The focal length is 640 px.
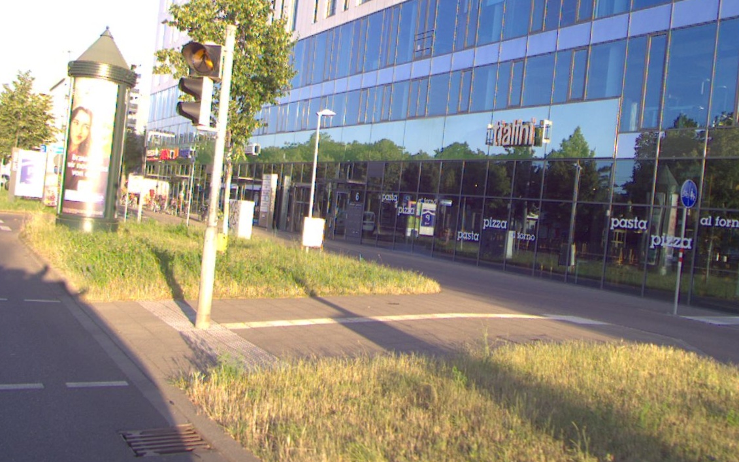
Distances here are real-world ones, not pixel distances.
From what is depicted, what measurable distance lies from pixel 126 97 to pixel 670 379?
15.0m

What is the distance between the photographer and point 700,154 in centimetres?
1650

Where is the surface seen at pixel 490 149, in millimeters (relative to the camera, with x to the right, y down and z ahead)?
(4386, -2820, 23174)

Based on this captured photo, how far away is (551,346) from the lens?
809 cm

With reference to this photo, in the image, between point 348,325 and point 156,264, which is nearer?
point 348,325

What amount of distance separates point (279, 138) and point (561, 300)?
26.2 meters

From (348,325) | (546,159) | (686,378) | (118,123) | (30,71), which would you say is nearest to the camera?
(686,378)

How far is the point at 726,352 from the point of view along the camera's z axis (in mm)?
9733

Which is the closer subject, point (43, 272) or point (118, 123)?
point (43, 272)

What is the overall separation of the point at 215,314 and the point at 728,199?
2403 cm

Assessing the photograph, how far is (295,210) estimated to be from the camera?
35654mm

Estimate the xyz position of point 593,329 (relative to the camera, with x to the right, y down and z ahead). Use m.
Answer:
(3.63, 1.53, 10.35)

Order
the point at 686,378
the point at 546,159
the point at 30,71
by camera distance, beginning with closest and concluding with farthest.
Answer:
the point at 686,378, the point at 546,159, the point at 30,71

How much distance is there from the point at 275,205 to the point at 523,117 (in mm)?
19606

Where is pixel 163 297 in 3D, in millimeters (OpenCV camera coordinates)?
(-3015, 927, 9539)

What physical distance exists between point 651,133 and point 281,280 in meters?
11.8

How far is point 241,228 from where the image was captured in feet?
78.6

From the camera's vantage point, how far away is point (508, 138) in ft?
72.4

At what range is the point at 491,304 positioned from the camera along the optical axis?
498 inches

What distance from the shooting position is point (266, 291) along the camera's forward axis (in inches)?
420

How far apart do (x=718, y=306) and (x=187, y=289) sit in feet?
51.3

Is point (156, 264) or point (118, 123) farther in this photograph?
point (118, 123)

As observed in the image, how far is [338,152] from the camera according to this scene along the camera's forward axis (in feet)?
107
